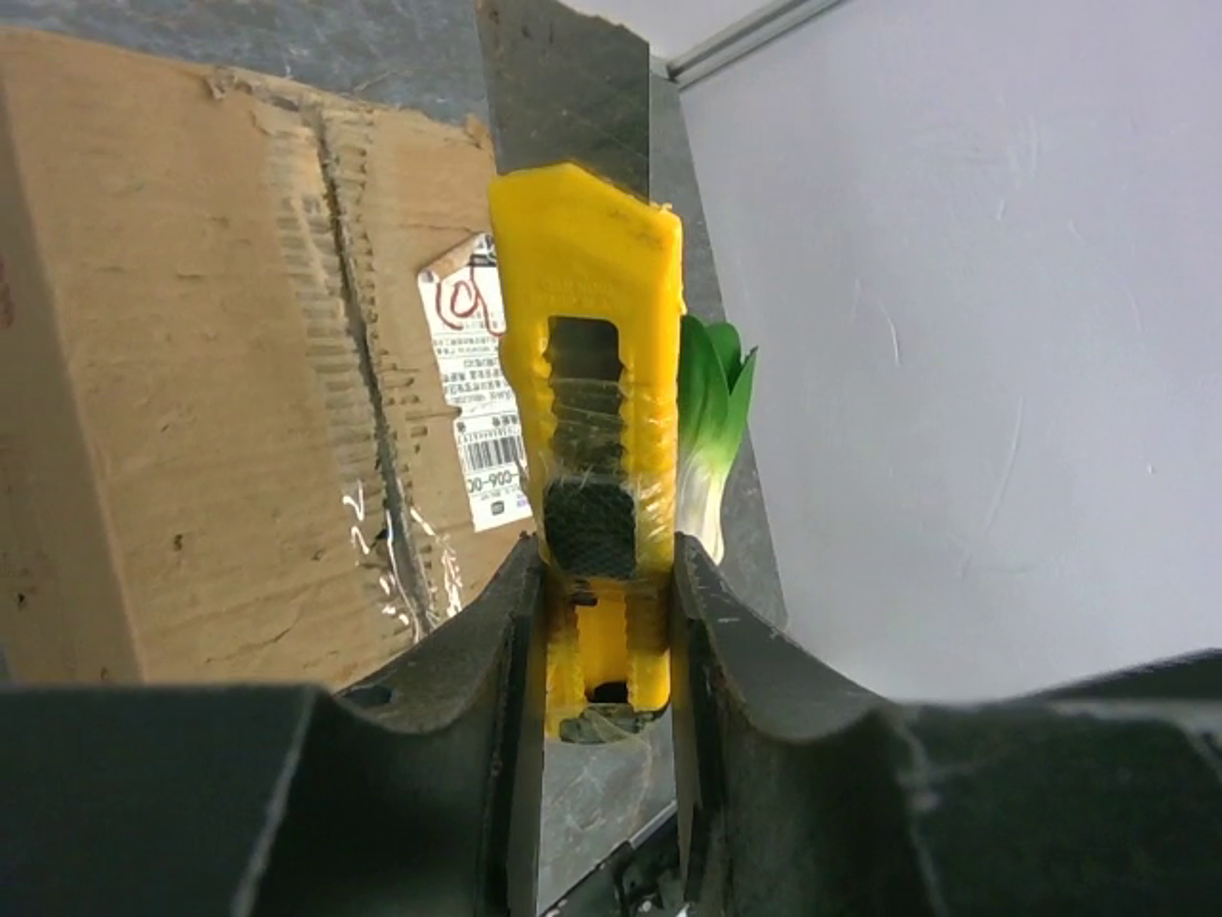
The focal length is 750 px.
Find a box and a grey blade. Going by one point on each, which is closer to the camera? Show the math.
Box: at (235, 482), depth ≈ 23.3 cm
Grey blade: at (566, 75), depth ≈ 8.6 cm
Compare the depths: 8.6 < 23.3
Answer: grey blade
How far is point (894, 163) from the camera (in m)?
0.759
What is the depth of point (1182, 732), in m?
0.032
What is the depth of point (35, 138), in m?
0.205
